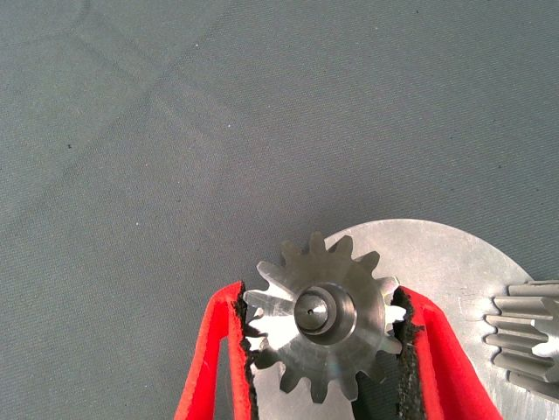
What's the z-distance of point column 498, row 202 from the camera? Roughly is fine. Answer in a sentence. It's 6 inches away.
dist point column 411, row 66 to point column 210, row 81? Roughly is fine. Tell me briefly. Looks like 4 inches.
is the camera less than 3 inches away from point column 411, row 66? No.
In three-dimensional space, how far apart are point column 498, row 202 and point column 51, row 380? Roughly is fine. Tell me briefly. Roughly 8 inches in a straight line.
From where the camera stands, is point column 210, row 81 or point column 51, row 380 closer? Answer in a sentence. Point column 51, row 380 is closer.
